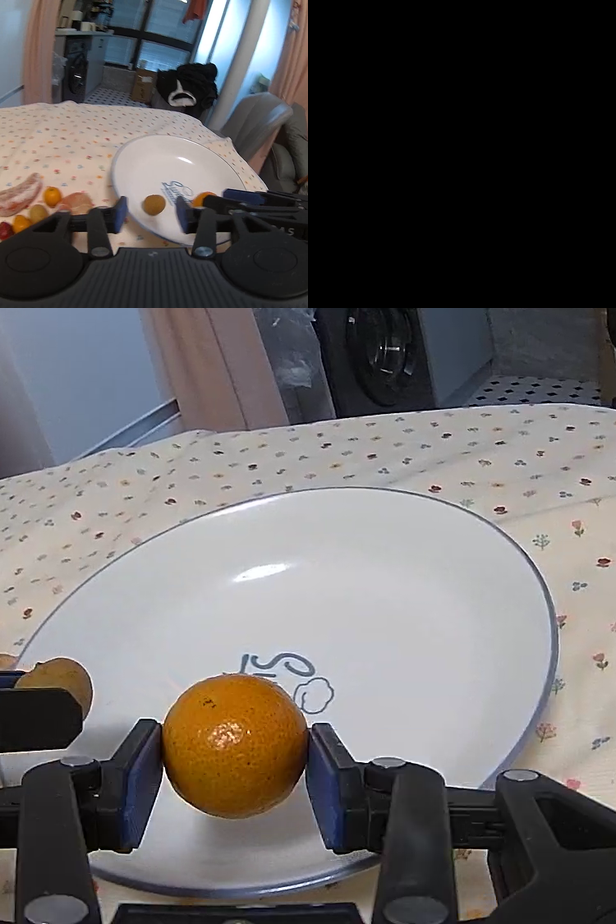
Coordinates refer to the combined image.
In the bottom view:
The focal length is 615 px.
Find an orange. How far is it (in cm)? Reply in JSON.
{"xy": [234, 745], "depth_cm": 12.5}
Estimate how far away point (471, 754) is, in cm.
16.0
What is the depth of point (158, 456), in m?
0.507
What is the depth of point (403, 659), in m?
0.225
